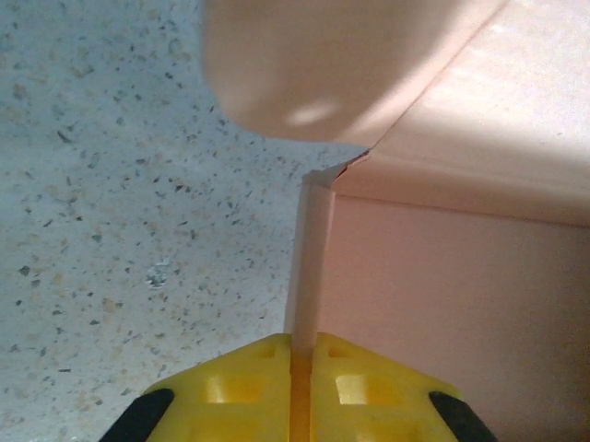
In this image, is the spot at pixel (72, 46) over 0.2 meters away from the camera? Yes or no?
no
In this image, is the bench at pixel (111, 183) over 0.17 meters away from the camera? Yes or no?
no
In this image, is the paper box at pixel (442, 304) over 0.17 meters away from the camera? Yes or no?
no
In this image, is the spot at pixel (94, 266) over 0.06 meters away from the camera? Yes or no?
yes
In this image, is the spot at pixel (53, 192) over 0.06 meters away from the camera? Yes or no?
yes
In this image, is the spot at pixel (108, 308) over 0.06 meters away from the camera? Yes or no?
yes
